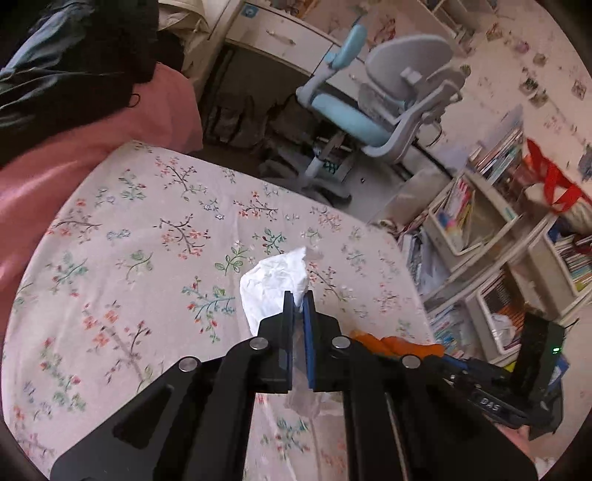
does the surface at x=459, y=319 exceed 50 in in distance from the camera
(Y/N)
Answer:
N
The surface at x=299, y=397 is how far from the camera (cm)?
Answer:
10.5 cm
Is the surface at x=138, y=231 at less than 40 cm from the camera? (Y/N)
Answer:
Y
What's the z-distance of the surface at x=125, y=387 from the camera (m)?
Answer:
0.092 m
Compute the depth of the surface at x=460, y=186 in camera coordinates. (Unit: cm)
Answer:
69.8 cm
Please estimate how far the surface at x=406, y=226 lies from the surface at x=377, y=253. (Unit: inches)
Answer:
27.3 in
